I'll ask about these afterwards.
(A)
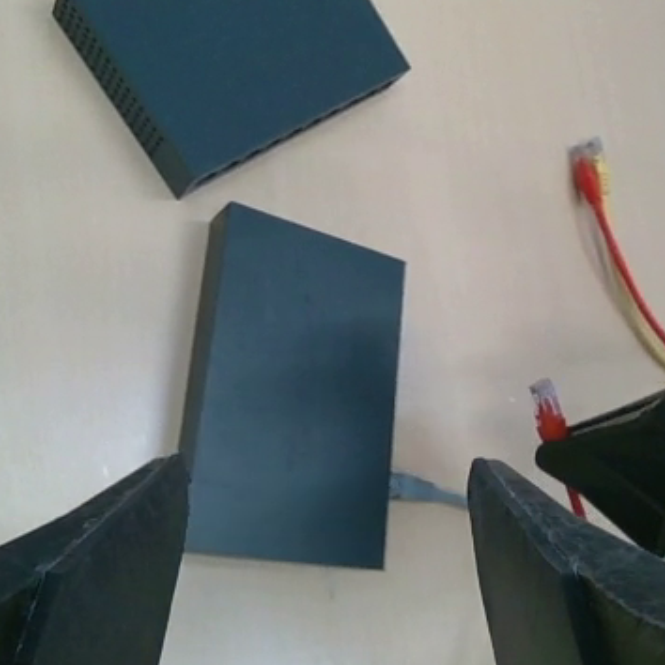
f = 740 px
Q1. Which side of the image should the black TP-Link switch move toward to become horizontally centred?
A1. Right.

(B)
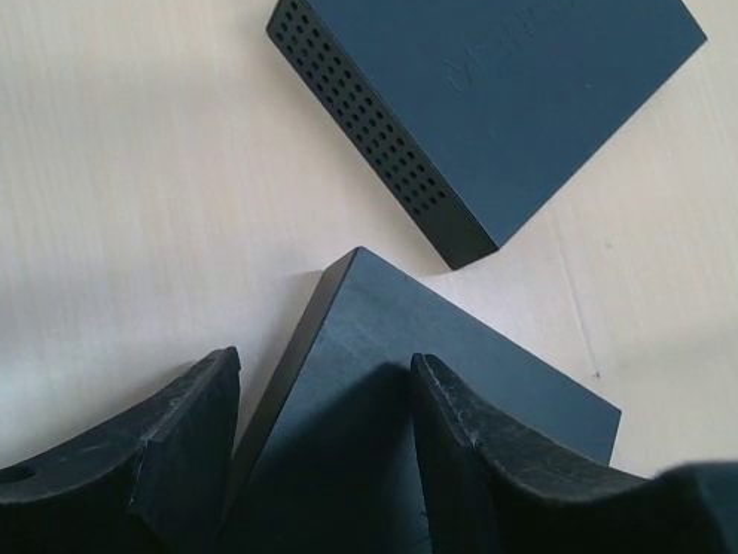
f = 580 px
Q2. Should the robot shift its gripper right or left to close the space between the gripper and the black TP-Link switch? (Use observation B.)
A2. Right.

